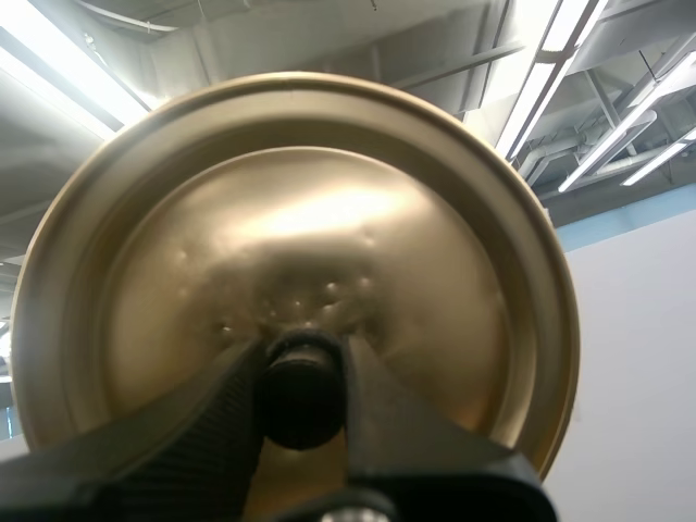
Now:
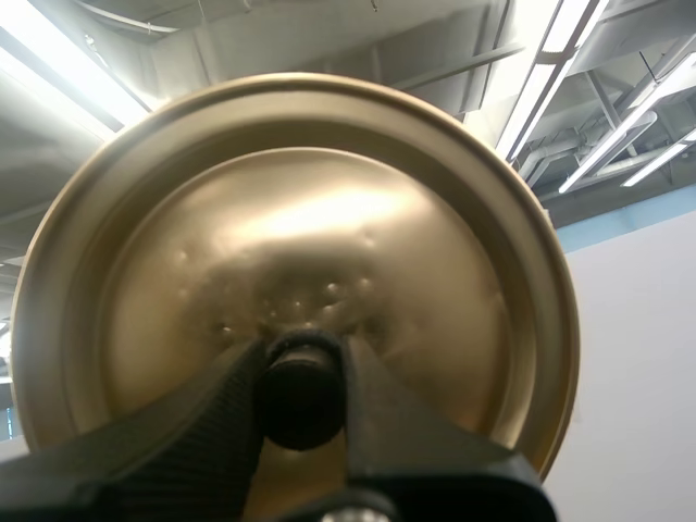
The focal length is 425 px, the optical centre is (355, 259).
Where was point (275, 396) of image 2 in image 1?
[278, 396]
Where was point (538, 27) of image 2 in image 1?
[538, 26]
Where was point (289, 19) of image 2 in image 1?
[289, 17]
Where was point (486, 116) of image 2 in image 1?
[486, 115]
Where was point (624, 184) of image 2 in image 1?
[624, 183]
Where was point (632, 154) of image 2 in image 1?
[631, 154]
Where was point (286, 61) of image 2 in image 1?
[286, 60]
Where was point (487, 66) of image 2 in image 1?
[487, 65]
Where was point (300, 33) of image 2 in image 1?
[300, 32]
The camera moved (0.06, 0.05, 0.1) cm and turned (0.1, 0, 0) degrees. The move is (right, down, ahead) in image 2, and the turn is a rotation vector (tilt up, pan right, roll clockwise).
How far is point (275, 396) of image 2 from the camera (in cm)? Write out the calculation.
Same point in image 1: (278, 396)
Lens distortion: small
Corrected for the turn = (278, 396) rotated by (-0.1, 0, 0) degrees = (278, 397)
Disparity in x = 278 - 275 = 3 px, too small to triangulate
Depth by eye ≈ 11.0 cm
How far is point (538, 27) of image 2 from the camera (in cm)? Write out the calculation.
Same point in image 1: (538, 26)
Lens distortion: small
Corrected for the turn = (538, 26) rotated by (-0.1, 0, 0) degrees = (538, 27)
Disparity in x = 538 - 538 = 0 px, too small to triangulate
Depth by eye ≈ 239.0 cm
